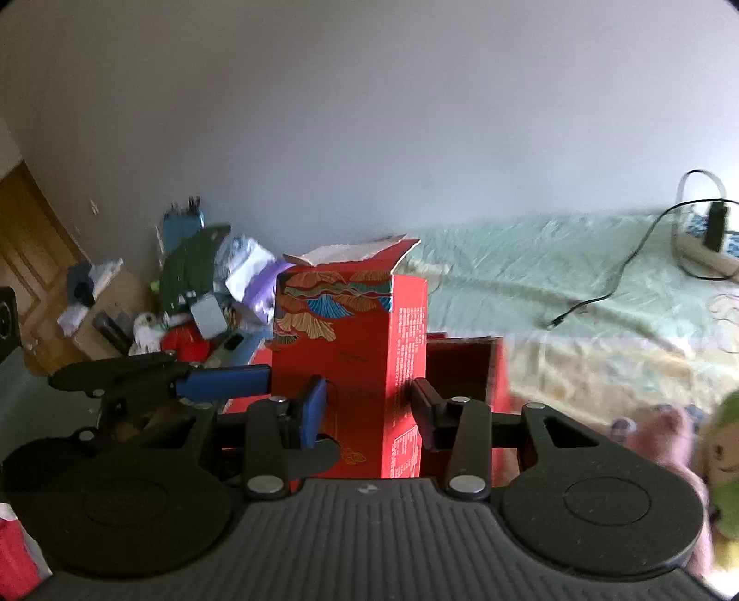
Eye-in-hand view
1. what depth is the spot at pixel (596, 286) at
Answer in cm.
41.7
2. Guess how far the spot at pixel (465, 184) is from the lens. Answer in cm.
59.7
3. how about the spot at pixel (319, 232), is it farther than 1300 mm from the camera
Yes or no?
No
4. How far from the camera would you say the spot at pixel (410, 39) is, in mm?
435
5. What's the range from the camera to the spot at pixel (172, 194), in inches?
38.2
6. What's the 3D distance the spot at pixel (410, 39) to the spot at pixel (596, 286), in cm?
47.7
